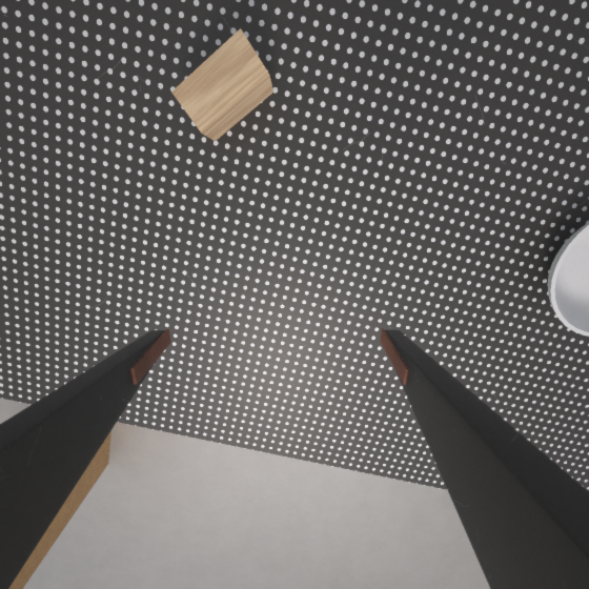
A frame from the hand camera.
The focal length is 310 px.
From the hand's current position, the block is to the left.
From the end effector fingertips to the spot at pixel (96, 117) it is 20.7 cm.
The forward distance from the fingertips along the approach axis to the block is 8.3 cm.
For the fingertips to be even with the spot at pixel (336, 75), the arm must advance 11.6 cm.
